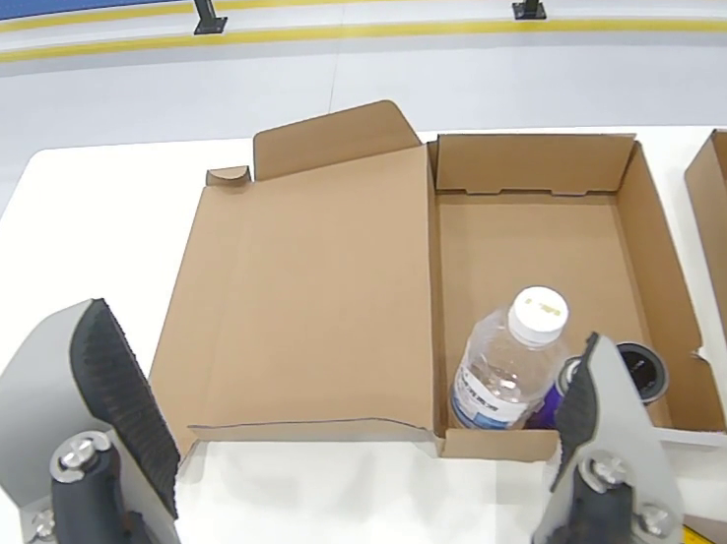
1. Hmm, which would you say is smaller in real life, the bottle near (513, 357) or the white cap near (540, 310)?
white cap
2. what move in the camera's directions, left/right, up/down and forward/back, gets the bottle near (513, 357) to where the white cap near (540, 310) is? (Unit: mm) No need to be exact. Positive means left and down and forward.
-8, -28, -23
